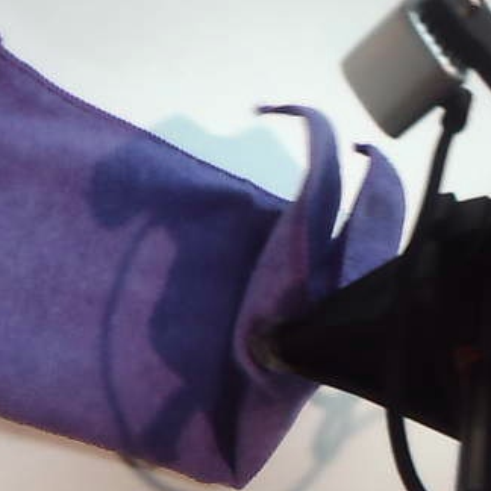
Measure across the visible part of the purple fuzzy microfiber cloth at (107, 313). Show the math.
Real size ≈ 14.8 cm
Endpoints: (69, 435), (162, 140)
Size in the image = √((162 - 69)² + (435 - 140)²) = 309 px
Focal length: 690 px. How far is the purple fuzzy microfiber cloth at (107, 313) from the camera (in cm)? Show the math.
Distance from the camera = focal length × real size / size in the image = 690 × 14.8 / 309 = 33.0 cm
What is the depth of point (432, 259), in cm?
20.0
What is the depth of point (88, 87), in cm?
32.9
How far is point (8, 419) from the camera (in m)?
0.275
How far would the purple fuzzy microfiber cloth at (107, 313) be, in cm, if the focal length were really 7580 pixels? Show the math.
Distance from the camera = focal length × real size / size in the image = 7580 × 14.8 / 309 = 363.1 cm
